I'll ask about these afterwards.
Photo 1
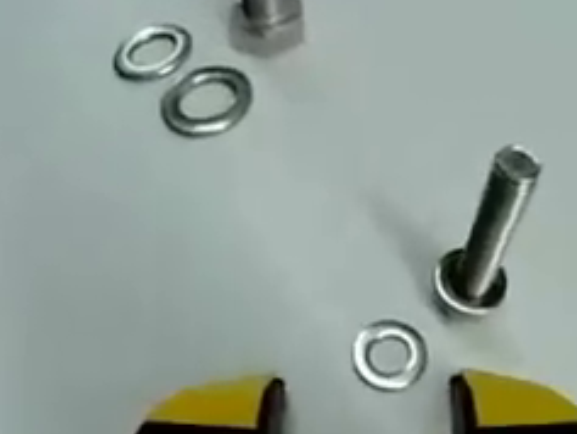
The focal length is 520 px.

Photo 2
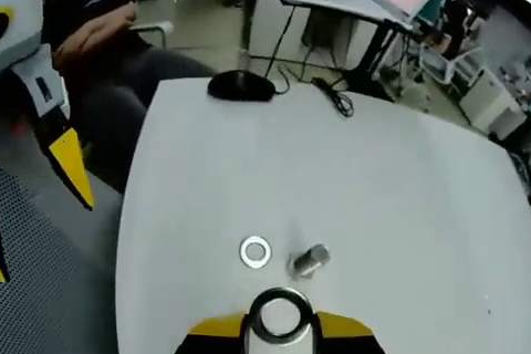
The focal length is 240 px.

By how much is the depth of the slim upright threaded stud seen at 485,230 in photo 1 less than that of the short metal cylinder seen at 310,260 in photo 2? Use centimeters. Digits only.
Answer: 9.8
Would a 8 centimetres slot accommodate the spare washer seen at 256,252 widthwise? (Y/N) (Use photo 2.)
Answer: Y
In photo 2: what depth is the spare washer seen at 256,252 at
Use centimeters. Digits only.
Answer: 25.9
